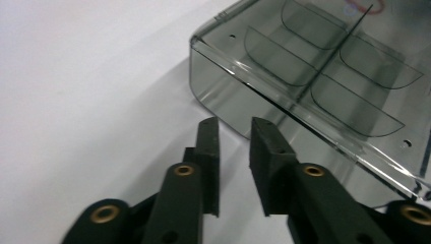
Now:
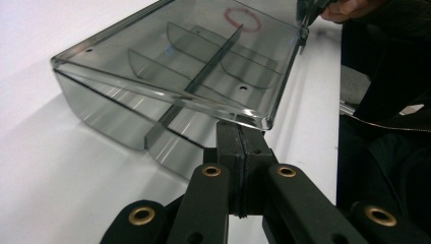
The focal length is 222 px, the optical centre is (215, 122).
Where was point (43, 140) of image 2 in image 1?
[160, 114]
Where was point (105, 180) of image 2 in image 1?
hidden
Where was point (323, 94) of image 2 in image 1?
out of view
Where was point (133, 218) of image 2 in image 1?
on the gripper
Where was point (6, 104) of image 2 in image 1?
[130, 71]
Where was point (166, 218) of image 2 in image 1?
on the gripper
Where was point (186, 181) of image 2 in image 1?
hidden
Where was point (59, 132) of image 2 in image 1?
[174, 108]
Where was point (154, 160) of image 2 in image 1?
hidden
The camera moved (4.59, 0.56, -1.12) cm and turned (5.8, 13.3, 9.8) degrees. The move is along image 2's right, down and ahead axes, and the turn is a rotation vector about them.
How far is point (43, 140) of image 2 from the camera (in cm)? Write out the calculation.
Match in image 1: (160, 114)
Lens distortion: small
With the camera's turn undone = (160, 114) rotated by (-5.8, -13.3, -9.8) degrees = (102, 152)
Parallax in x = 102 − 43 = 59 px
Pixels from centre = 102 − 215 = -113 px
Depth = (focal length × move right − pixels from centre × move ahead) / parallax = (222 × 4.59 − (-113) × (-1.12)) / 59 = (1018.98 − 126.56) / 59 = 892.42 / 59 = 15.1 cm
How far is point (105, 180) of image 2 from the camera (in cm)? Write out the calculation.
Match in image 1: hidden, so can't triangulate
Depth by eye ≈ 13.8 cm
